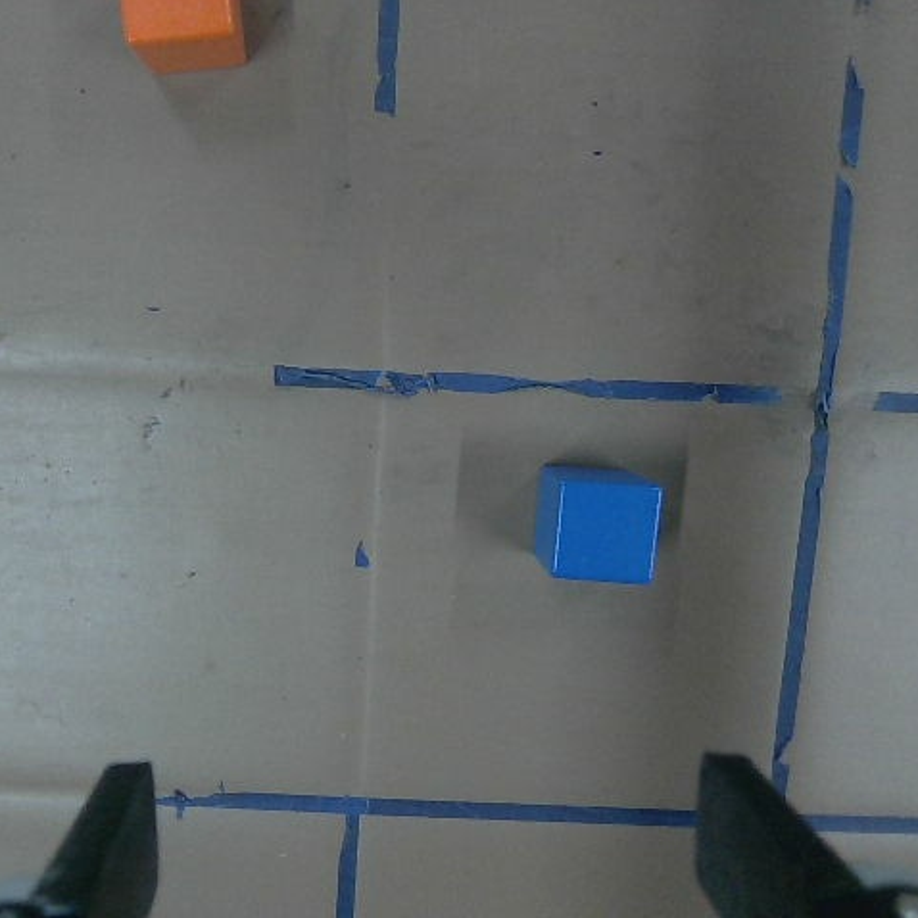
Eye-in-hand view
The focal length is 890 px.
the blue block left-right offset: right: 10.3 cm
the blue block distance along gripper axis: 27.0 cm
